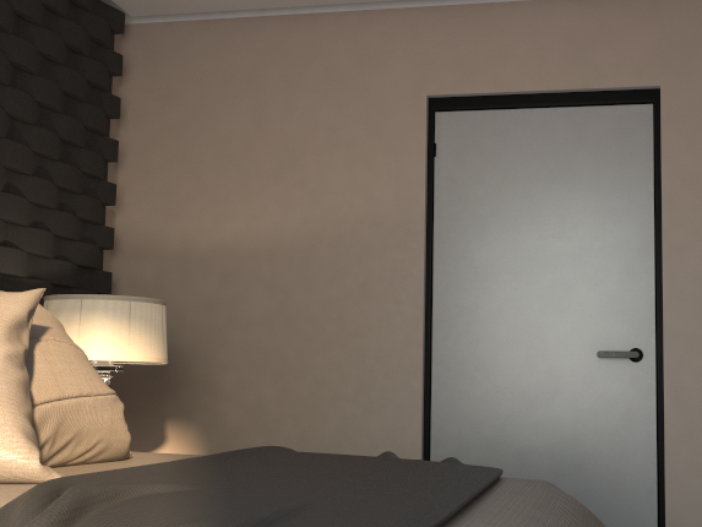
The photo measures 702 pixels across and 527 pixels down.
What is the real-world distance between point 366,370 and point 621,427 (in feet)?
3.60

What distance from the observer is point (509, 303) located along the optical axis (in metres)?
4.60

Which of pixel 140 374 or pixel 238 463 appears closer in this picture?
pixel 238 463

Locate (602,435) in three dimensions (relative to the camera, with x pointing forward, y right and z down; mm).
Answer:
(4437, 1040, 713)

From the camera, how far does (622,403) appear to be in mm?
4431

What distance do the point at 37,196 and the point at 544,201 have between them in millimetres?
2087

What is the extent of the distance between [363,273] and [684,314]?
1364 mm

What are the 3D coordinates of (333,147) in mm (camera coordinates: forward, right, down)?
(4824, -75, -518)

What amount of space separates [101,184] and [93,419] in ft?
8.43

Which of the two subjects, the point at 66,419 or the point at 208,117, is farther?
the point at 208,117

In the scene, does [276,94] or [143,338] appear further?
[276,94]

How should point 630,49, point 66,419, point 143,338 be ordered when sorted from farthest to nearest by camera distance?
1. point 630,49
2. point 143,338
3. point 66,419

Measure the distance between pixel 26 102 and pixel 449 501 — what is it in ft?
9.51

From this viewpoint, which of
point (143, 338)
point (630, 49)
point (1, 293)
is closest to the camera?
point (1, 293)

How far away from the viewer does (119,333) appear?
3.74 metres

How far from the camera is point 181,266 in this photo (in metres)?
4.94

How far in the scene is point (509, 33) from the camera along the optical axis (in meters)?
4.68

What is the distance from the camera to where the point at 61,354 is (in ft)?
7.76

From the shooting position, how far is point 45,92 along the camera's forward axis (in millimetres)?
4288

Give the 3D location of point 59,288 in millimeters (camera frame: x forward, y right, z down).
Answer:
(4466, -1197, 103)

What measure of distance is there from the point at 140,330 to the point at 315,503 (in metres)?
2.25

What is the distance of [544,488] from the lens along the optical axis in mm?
2581

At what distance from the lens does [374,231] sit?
4731mm
